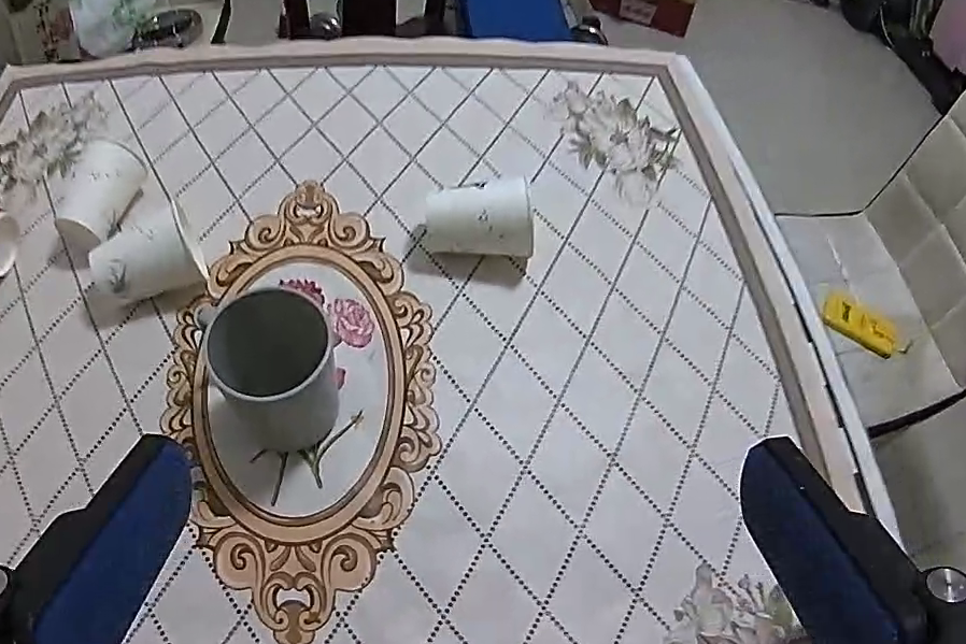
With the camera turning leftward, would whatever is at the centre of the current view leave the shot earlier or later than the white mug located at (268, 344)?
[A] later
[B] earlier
[B]
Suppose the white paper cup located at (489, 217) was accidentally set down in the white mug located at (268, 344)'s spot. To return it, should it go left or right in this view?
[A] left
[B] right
[B]
